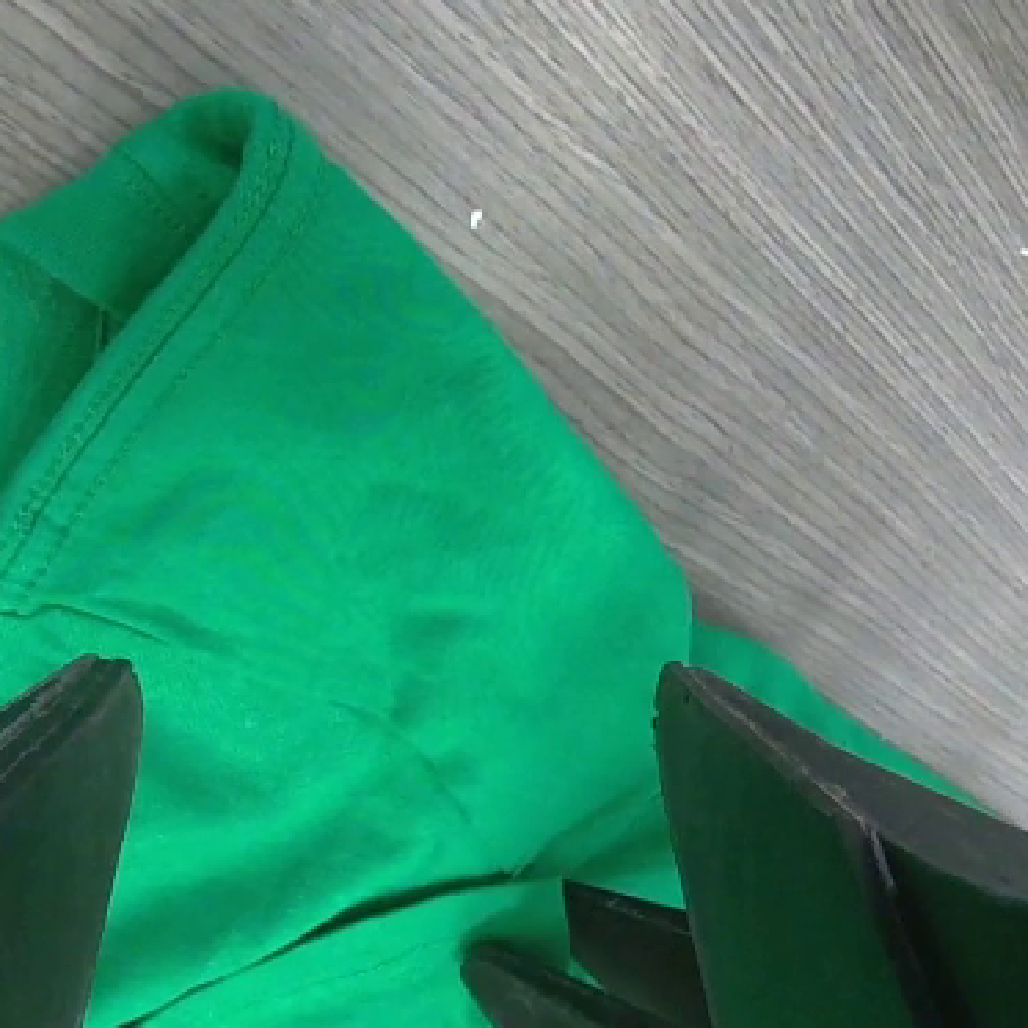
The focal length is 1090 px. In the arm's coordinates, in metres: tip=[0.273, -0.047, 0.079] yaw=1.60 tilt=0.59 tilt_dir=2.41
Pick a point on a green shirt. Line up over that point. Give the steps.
Green shirt: at (307, 516)
Going straight down, the gripper lands at: (280, 541)
Error right in the image ≈ 0.005 m
Error up in the image ≈ 0.004 m
Image right, in the arm's axes = (cos(yaw), sin(yaw)) = (cos(1.60), sin(1.60)) = (-0.029, 1.000)
Image up, in the arm's axes = (-sin(yaw), cos(yaw)) = (-1.000, -0.029)
Move = error right × image right + error up × image up = 0.005 × (-0.029, 1.000) + 0.004 × (-1.000, -0.029) = (-0.004, 0.005) m
Target = tip + move = (0.273, -0.047) + (-0.004, 0.005) = (0.269, -0.042) m
Distance to move = √((-0.004)² + 0.005²) = 0.006 m
Lined up before the move (within 0.02 m)? 0.006 < 0.02, so yes
